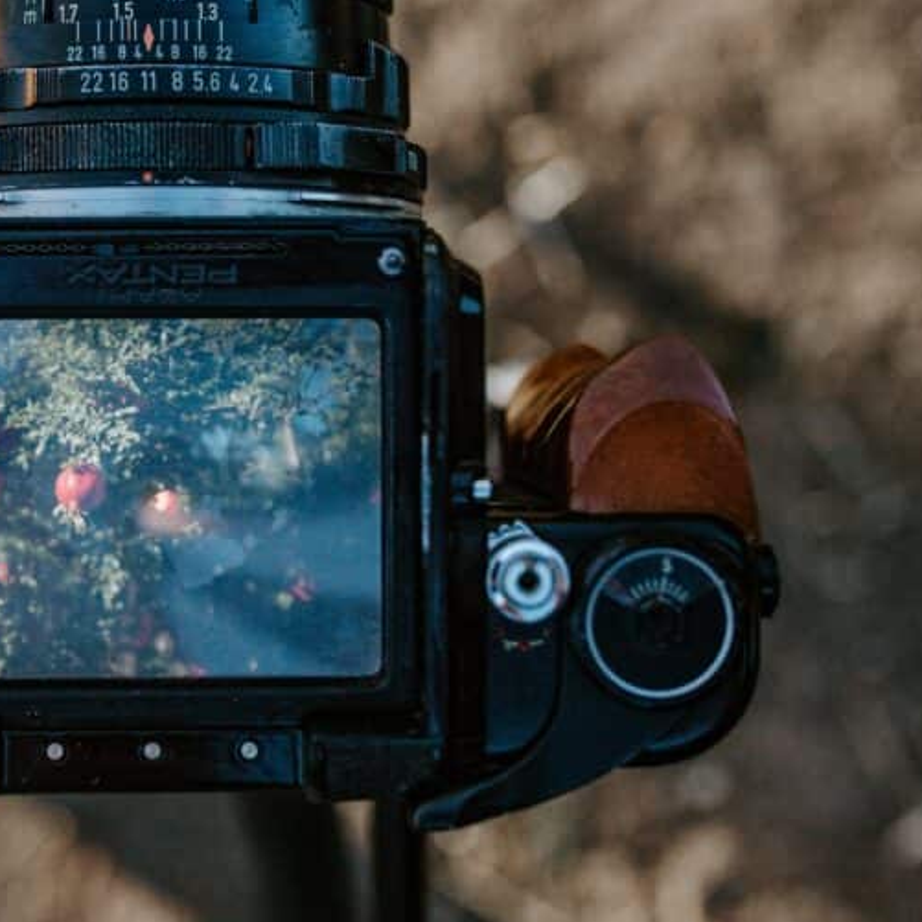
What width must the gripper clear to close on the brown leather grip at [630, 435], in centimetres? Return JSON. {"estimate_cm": 4.1}
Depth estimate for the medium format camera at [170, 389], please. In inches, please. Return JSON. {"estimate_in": 15.6}
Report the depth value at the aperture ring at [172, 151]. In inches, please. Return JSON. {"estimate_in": 16.2}
